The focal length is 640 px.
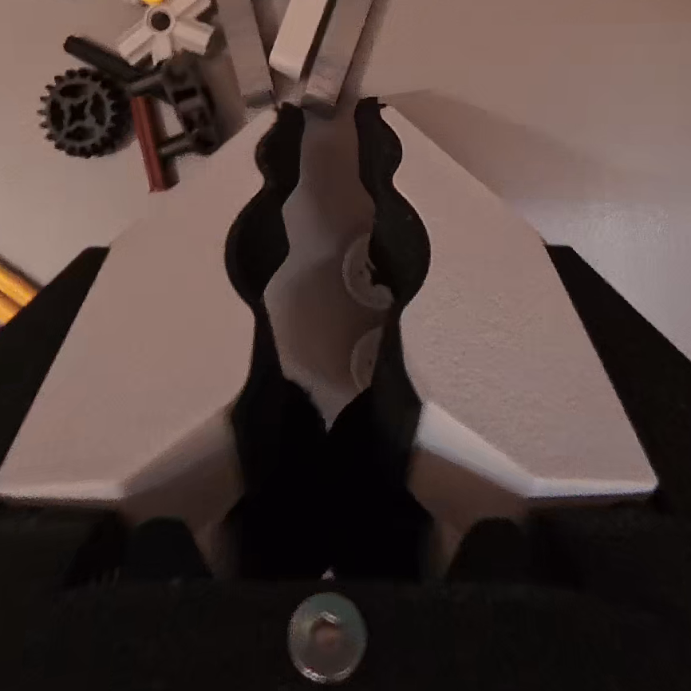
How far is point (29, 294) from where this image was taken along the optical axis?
0.513 ft

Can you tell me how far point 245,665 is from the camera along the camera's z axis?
5.5 cm

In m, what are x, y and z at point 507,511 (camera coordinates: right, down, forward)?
(0.016, 0.015, 0.070)

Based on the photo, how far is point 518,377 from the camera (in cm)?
7.9

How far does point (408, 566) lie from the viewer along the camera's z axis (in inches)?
6.84

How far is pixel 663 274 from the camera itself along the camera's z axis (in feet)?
0.506

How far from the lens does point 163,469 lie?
0.070m

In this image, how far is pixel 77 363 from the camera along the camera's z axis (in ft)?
0.261

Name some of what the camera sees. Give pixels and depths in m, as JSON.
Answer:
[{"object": "black gear", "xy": [81, 112], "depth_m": 0.142}]

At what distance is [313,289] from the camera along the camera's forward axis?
15.8cm
